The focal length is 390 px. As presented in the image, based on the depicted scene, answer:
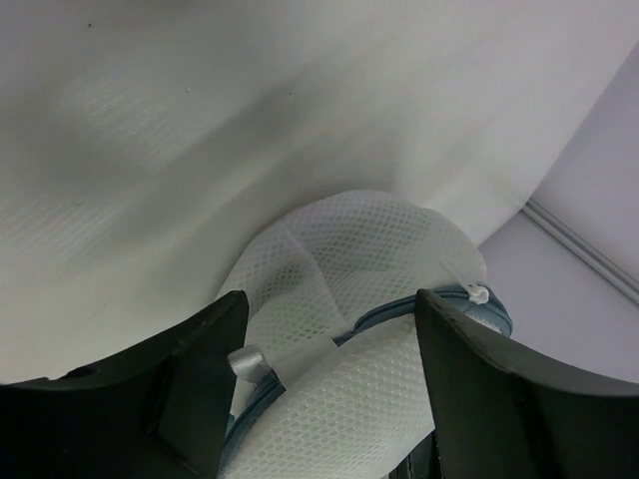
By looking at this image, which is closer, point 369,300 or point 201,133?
point 201,133

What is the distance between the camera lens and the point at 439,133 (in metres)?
0.268

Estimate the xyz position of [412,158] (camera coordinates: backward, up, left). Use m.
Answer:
(-0.269, 0.057, -0.061)

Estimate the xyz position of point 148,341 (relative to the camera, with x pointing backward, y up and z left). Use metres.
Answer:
(-0.090, -0.024, 0.041)

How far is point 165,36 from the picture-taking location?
0.103 meters

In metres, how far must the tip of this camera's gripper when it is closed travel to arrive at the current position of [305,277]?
0.041

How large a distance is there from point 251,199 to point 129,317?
0.083 m

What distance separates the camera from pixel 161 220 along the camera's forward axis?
0.153 m

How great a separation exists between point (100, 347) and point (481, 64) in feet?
0.863

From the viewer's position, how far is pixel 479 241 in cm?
78.1

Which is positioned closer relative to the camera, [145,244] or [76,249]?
[76,249]

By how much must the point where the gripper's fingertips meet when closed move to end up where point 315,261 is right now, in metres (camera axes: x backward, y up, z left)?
(-0.044, 0.008, 0.006)

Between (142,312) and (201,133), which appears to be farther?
(142,312)

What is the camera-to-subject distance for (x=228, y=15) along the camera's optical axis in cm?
11.0

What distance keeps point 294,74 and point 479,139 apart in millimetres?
241

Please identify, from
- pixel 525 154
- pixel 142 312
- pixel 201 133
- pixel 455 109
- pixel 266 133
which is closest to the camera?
pixel 201 133

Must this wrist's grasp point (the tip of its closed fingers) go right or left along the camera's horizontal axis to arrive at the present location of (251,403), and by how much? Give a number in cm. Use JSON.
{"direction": "left", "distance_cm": 2.6}

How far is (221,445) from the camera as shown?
120mm

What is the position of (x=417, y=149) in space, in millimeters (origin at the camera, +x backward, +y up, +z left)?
(-264, 62, -63)

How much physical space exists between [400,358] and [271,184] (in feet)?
0.319

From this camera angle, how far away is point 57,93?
96 millimetres

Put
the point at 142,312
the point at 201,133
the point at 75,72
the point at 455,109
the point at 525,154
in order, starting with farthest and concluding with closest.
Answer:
1. the point at 525,154
2. the point at 455,109
3. the point at 142,312
4. the point at 201,133
5. the point at 75,72

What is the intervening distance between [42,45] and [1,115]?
0.020m

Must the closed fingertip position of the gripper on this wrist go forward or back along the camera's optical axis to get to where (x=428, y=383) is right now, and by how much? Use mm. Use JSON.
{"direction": "back", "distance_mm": 21}

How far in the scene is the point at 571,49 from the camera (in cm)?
32.0

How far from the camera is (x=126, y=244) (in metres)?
0.150

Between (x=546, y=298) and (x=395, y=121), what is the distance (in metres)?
0.730
